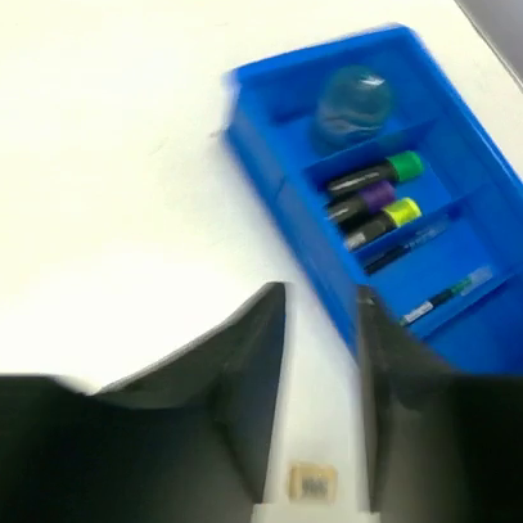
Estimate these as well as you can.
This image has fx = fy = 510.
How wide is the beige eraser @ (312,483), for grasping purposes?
3.6 centimetres.

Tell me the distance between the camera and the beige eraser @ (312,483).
36.9 centimetres.

